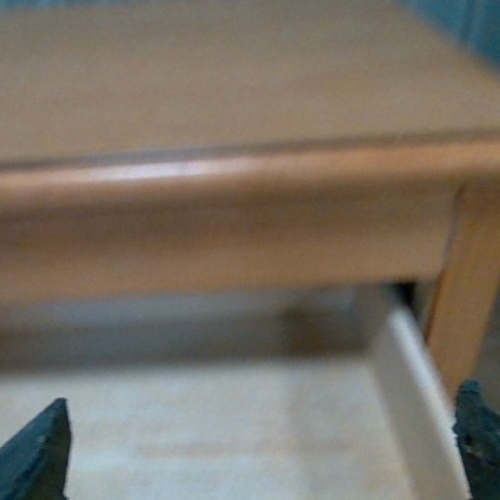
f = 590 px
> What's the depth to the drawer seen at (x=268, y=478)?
around 14.6 in
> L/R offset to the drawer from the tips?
right by 1.2 in
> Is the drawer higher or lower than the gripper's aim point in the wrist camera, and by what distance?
down by 8.8 in
